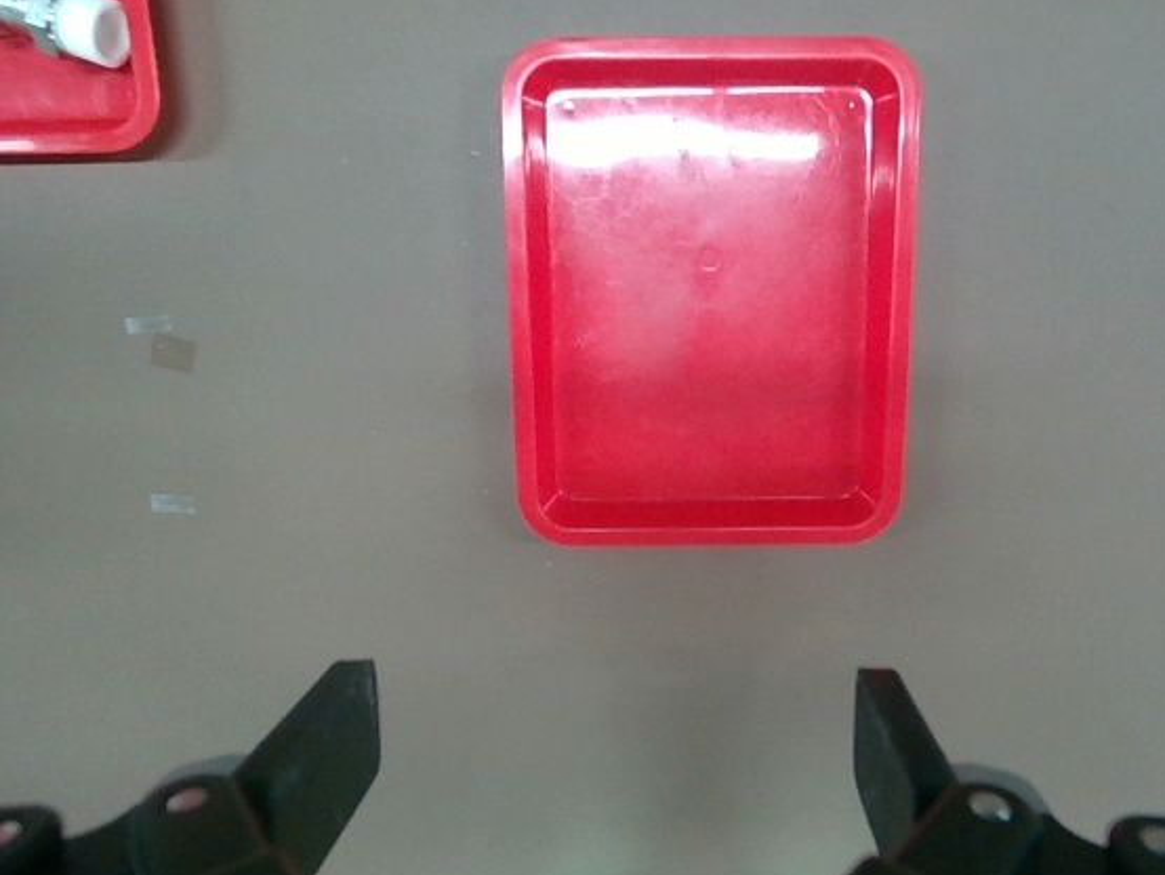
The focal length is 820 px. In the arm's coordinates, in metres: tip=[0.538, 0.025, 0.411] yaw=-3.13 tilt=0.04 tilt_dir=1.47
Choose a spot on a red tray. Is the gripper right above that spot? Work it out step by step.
Red tray: pixel (716, 291)
Going straight down, the gripper lands at: (660, 379)
Offset right in the picture: about 0.040 m
Offset up in the picture: about 0.062 m
Picture right, in the arm's axes = (cos(yaw), sin(yaw)) = (cos(-3.13), sin(-3.13)) = (-1.000, -0.012)
Picture up, in the arm's axes = (-sin(yaw), cos(yaw)) = (0.012, -1.000)
Move = offset right * picture right + offset up * picture up = 0.040 * (-1.000, -0.012) + 0.062 * (0.012, -1.000) = (-0.039, -0.062) m
New position = tip + move = (0.538, 0.025) + (-0.039, -0.062) = (0.499, -0.037) m
Distance to move = sqrt((-0.039)^2 + (-0.062)^2) = 0.073 m
Lined up (within 0.02 m)? 0.073 >= 0.02, so no
